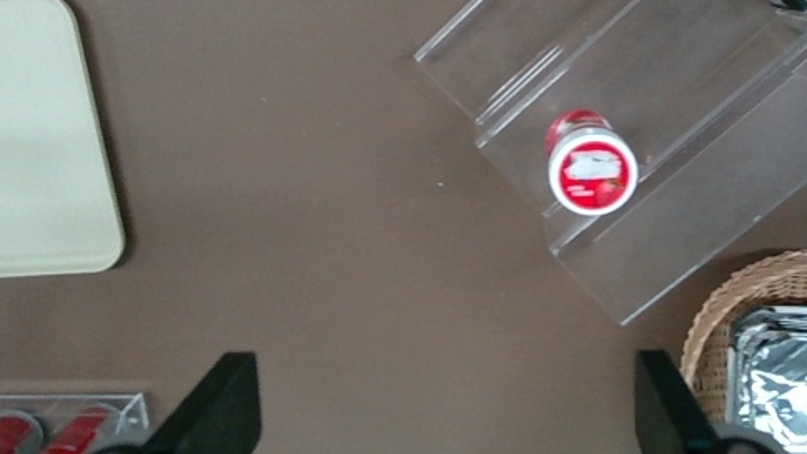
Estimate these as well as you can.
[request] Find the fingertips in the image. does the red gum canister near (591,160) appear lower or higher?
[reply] Higher.
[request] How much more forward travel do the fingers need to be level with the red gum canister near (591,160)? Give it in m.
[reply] About 0.248 metres.
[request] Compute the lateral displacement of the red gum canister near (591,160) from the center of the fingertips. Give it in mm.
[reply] 71 millimetres to the right.
